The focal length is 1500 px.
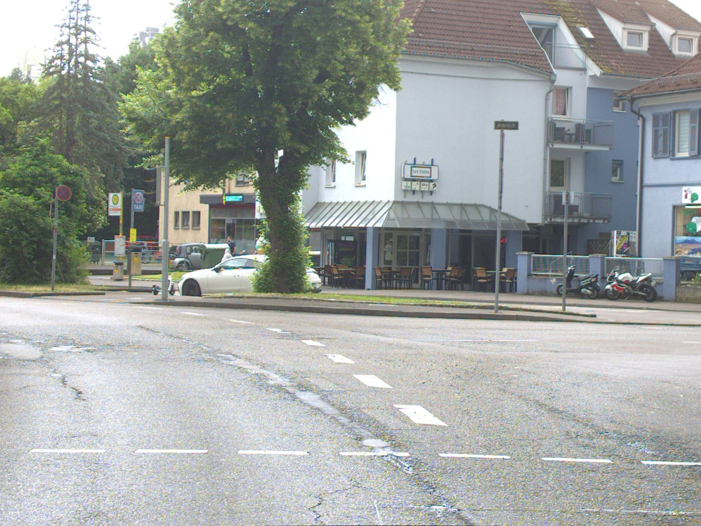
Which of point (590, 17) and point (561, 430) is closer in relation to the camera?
point (561, 430)

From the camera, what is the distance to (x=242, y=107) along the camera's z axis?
1544 inches

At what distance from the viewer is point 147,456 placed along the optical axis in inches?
404

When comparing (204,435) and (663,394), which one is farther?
(663,394)

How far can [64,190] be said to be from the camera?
44328 mm

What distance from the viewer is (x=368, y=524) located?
8.05m

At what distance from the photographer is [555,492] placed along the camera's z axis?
924cm

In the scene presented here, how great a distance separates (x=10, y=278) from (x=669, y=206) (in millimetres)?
23670

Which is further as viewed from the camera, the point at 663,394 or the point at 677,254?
the point at 677,254

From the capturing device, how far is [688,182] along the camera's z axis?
52744 mm

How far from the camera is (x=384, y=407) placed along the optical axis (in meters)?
13.6

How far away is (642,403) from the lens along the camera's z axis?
49.4ft

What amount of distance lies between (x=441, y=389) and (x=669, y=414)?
257 cm

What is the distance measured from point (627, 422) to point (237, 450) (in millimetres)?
4143

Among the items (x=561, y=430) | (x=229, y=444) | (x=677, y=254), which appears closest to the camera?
(x=229, y=444)

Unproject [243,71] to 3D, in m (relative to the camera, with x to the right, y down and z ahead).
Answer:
(-2.69, -4.81, 37.93)

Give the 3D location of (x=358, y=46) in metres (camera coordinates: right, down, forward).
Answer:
(0.19, -4.89, 34.04)

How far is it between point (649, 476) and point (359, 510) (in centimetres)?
253

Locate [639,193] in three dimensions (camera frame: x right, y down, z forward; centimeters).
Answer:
(1182, -284, 6123)

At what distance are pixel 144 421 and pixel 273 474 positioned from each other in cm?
287

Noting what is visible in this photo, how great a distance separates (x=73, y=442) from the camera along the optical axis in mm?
10948

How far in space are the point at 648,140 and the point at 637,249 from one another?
30.9 feet

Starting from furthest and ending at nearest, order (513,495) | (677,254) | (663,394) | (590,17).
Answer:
1. (590,17)
2. (677,254)
3. (663,394)
4. (513,495)
